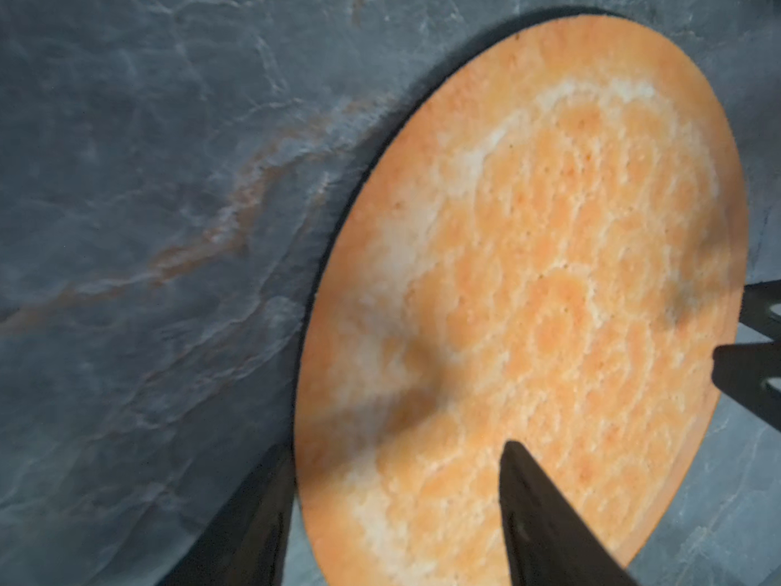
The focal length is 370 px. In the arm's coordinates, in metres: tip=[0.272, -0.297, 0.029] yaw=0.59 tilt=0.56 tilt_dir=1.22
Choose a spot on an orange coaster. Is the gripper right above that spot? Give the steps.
Orange coaster: pixel (528, 296)
Where the gripper would land: (373, 448)
Gap right in the image: about 0.052 m
Gap up in the image: about 0.034 m
Image right, in the arm's axes = (cos(yaw), sin(yaw)) = (cos(0.59), sin(0.59)) = (0.831, 0.556)
Image up, in the arm's axes = (-sin(yaw), cos(yaw)) = (-0.556, 0.831)
Move = gap right * image right + gap up * image up = 0.052 * (0.831, 0.556) + 0.034 * (-0.556, 0.831) = (0.024, 0.057) m
Goal = tip + move = (0.272, -0.297) + (0.024, 0.057) = (0.296, -0.240) m
Distance to move = sqrt(0.024^2 + 0.057^2) = 0.062 m
Lined up (within 0.02 m)? 0.062 >= 0.02, so no
